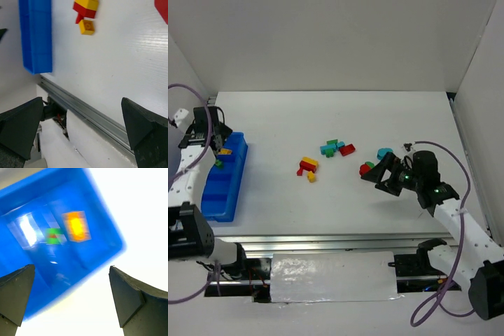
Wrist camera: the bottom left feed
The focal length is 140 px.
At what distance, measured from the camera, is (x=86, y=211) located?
0.32m

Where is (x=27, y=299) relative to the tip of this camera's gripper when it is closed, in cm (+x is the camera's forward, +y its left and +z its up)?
(-2.3, 3.9, -2.7)

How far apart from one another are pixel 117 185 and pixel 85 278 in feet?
0.86

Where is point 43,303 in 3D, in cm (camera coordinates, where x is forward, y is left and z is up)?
(23.1, 6.9, -8.8)

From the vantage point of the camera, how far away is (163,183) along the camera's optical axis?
0.41 metres

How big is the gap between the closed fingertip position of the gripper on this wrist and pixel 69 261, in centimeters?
17.6

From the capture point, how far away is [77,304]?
1.106 ft

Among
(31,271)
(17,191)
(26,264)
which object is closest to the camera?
(31,271)

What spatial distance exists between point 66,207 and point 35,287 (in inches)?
7.71

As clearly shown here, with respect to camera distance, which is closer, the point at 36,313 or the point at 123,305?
the point at 123,305

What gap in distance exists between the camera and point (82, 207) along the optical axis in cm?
31.9

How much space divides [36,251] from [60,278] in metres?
0.08

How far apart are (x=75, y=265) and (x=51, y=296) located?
0.350 ft

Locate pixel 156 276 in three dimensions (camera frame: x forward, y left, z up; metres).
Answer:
(0.411, -0.212, -0.070)

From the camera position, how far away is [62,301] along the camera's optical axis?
32.5cm

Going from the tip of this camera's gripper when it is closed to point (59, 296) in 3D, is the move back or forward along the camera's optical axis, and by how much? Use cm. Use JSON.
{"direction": "forward", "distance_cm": 8.8}

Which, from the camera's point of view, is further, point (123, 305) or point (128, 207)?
point (128, 207)

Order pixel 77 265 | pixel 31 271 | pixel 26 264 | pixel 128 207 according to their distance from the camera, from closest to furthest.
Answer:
pixel 31 271
pixel 26 264
pixel 77 265
pixel 128 207

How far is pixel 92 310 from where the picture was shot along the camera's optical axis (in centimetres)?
35.0

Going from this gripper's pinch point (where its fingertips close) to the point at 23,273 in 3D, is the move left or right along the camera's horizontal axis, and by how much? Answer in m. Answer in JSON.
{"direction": "left", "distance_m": 0.039}

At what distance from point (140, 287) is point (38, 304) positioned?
7.77 inches

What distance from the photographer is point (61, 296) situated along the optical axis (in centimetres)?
23.8

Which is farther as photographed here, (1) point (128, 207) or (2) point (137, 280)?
(1) point (128, 207)

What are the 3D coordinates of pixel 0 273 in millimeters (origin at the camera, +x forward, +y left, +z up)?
(279, 176, -46)

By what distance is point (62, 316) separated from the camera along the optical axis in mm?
326

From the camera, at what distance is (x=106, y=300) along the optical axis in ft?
1.19

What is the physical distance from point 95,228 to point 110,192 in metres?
0.11
